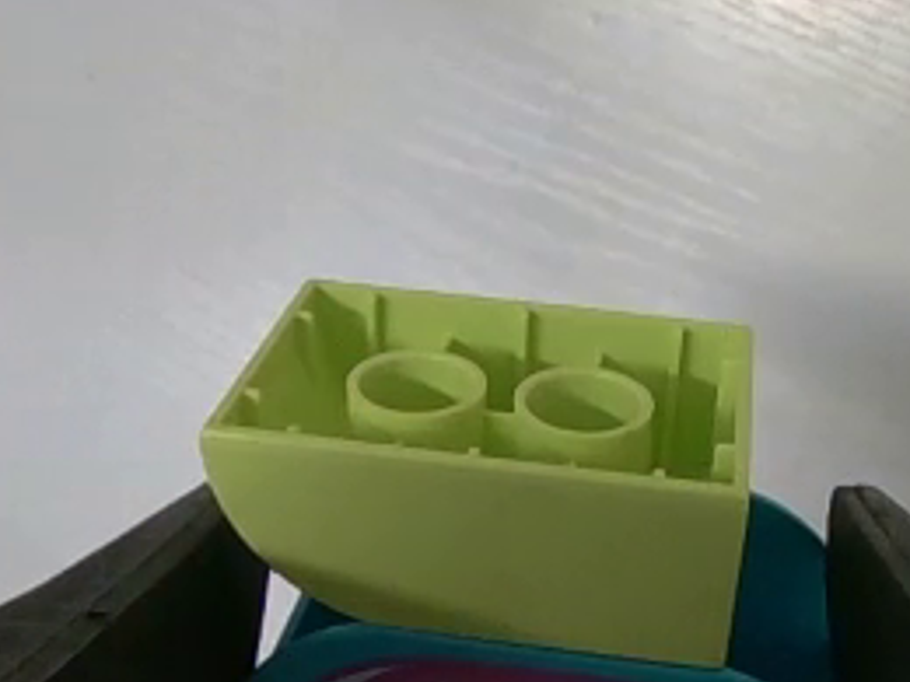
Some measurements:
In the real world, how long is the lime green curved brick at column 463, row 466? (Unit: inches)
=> 1.8 inches
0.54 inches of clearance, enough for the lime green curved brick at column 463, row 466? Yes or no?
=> no
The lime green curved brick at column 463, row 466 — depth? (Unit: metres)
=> 0.115 metres
